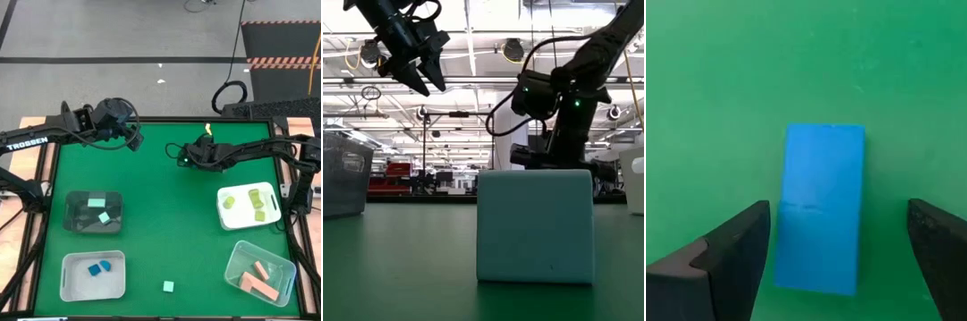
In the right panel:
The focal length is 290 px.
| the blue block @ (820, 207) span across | 1 inch |
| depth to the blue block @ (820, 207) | 4 inches |
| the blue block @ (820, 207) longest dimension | 2 inches |
